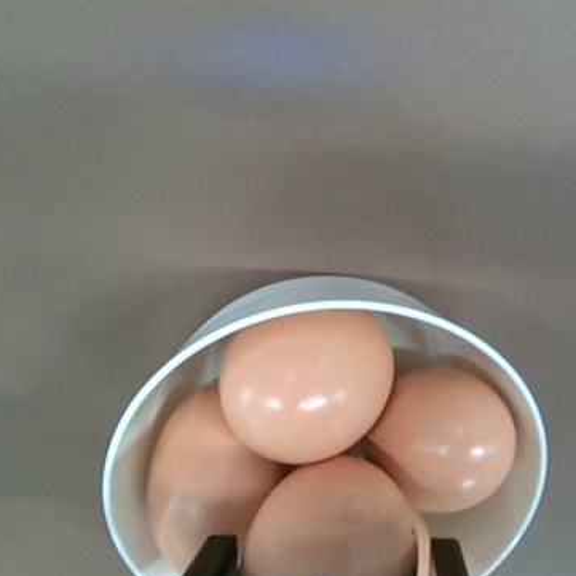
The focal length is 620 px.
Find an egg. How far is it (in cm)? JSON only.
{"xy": [329, 559], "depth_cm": 13.2}
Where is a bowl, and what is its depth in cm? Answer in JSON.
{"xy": [527, 439], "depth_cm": 17.1}
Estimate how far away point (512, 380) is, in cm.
15.6
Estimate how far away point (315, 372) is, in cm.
14.1
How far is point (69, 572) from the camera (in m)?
0.22
